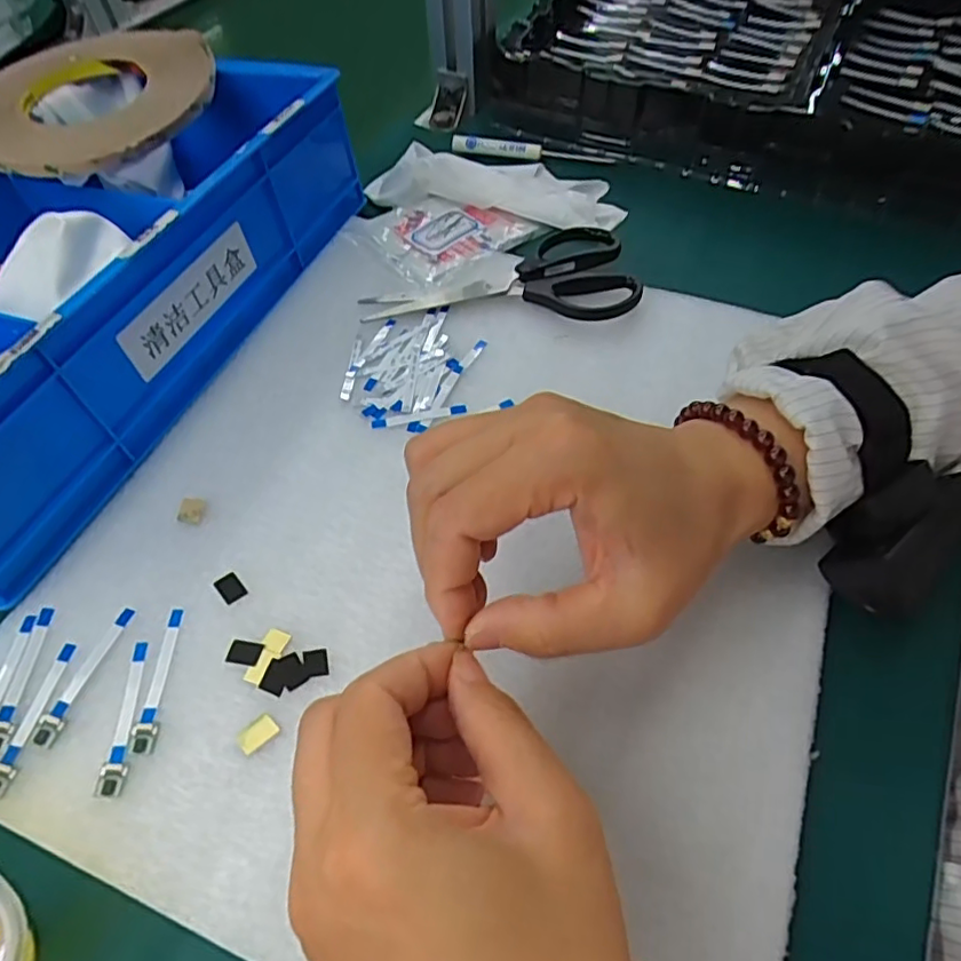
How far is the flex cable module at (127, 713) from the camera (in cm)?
26.1
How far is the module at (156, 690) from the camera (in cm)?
27.0
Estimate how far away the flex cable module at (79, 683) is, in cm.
27.1
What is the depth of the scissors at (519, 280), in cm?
39.9
